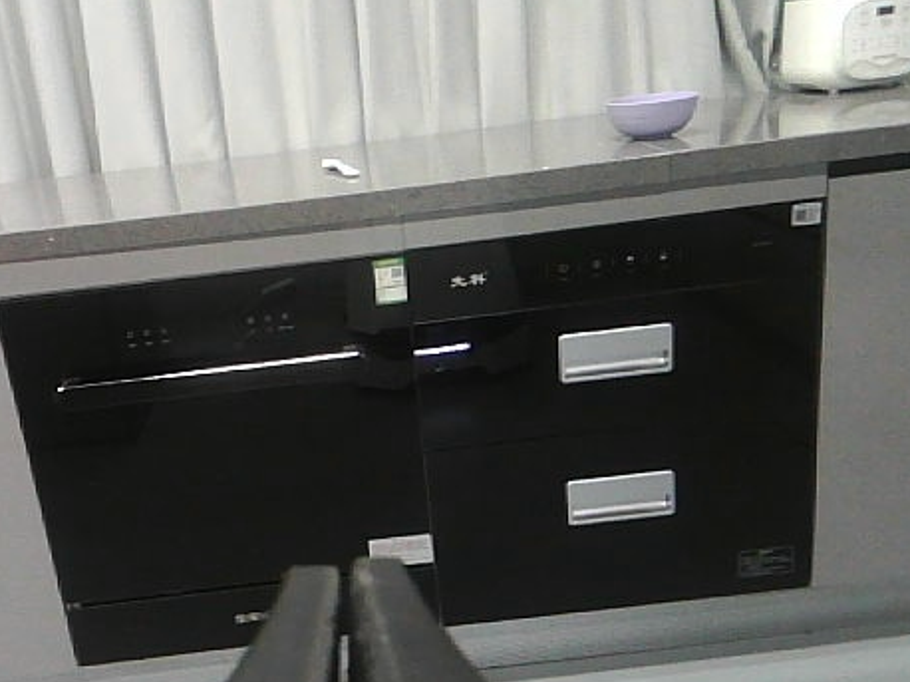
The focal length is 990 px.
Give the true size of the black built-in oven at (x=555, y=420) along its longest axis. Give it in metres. Roughly 1.16 metres.
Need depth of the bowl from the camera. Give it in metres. Roughly 1.43 metres.
